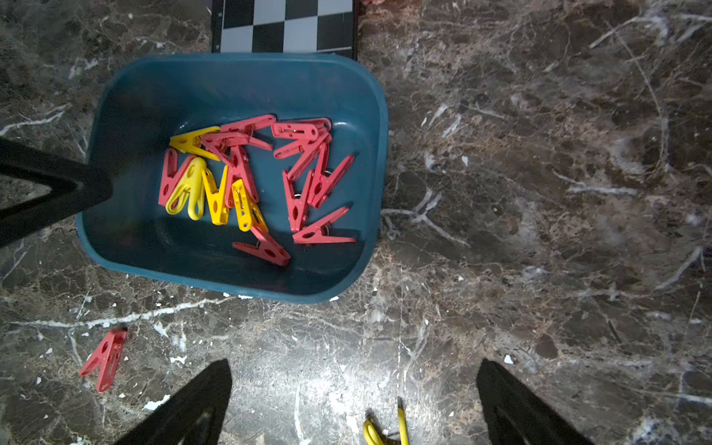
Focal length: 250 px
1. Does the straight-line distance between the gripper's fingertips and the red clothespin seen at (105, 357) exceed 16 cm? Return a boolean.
true
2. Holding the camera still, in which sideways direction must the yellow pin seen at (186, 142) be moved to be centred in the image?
right
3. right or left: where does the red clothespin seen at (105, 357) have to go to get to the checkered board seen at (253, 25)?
right
